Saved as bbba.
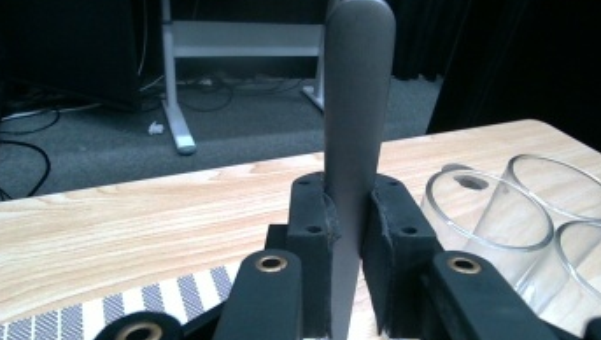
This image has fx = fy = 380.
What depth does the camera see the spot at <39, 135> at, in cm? ~143 cm.
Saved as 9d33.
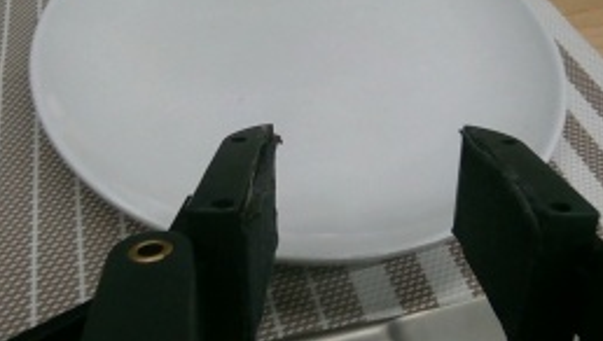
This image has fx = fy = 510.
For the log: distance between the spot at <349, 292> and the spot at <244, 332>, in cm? ~12 cm.
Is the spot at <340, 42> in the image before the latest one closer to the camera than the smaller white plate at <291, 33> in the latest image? Yep.
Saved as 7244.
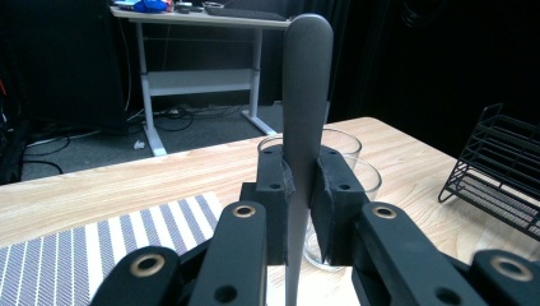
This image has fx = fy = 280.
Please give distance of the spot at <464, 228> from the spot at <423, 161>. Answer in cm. ~23 cm.
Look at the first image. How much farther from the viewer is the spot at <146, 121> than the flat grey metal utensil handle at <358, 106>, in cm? ~166 cm.
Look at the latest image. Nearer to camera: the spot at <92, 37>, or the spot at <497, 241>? The spot at <497, 241>.
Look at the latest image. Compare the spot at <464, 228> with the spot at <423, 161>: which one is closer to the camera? The spot at <464, 228>.
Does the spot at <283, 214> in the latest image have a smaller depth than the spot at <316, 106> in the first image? Yep.
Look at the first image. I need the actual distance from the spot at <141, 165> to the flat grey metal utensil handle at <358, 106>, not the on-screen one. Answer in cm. ~151 cm.
